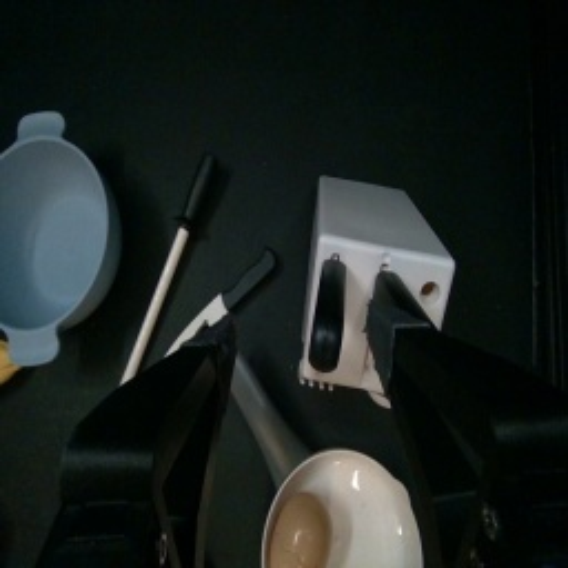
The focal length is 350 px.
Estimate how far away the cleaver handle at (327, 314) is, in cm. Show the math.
True size ≈ 1.1 cm
Edge pixels: (316, 313), (342, 316)
Apparent size = √((342 - 316)² + (316 - 313)²) = 26 px
Distance from the camera = focal length × true size / apparent size = 350 × 1.1 / 26 = 14.8 cm
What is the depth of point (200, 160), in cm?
31.7
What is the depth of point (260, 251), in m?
0.319
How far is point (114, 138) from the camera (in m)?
0.344
